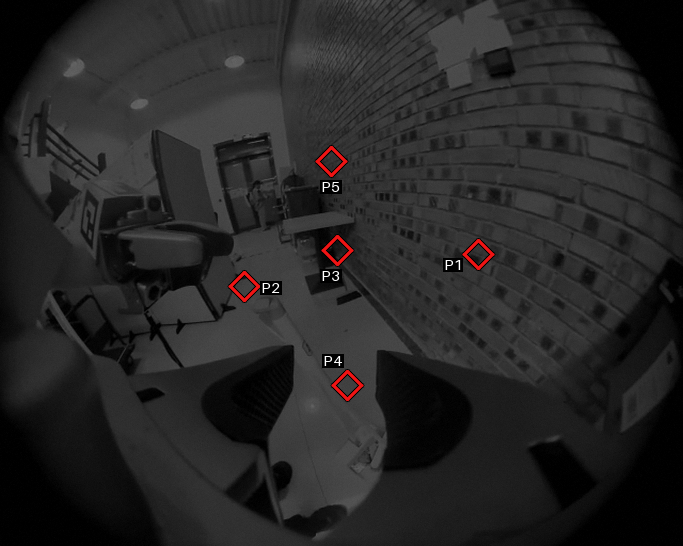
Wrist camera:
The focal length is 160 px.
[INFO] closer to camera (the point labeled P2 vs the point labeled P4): point labeled P4
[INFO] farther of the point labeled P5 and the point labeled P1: point labeled P5
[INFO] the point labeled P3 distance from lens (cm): 212
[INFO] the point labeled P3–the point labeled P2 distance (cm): 136
